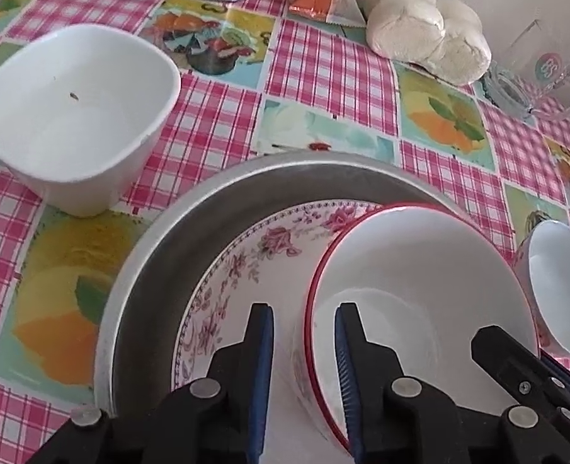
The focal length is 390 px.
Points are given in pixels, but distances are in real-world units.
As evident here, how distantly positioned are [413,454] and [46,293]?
196 mm

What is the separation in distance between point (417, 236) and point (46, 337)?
0.191 meters

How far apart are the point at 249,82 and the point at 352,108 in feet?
0.296

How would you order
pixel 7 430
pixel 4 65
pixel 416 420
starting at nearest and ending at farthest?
1. pixel 416 420
2. pixel 7 430
3. pixel 4 65

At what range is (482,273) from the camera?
0.155 metres

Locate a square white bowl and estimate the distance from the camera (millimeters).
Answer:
(75, 111), 230 millimeters

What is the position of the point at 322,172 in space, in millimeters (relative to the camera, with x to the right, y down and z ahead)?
(19, -31, 197)

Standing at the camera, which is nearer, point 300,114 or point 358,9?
point 300,114

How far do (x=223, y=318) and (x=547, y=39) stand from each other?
0.440 meters

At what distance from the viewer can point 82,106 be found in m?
0.232

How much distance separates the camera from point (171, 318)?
0.476 ft

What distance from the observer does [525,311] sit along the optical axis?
14.3cm

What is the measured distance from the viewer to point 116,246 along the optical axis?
207 mm

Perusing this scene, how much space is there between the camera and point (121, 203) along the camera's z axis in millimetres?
219

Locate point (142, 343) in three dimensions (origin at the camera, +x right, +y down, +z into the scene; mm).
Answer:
(-54, 43, 136)

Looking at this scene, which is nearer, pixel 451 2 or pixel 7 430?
pixel 7 430

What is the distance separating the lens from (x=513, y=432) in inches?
2.38

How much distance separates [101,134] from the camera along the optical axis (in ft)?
0.756
